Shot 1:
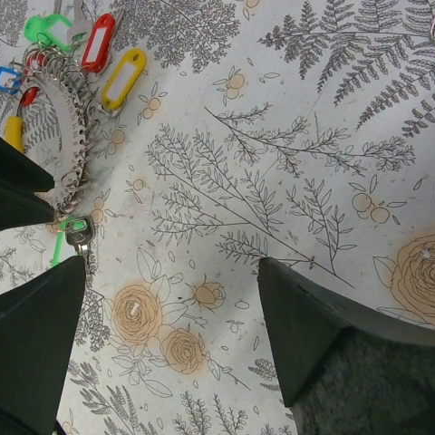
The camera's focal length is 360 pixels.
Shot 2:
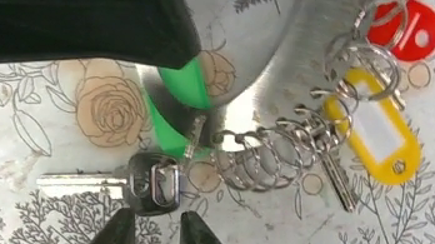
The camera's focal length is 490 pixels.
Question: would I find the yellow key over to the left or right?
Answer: right

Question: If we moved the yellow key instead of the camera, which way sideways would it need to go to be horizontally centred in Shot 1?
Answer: right

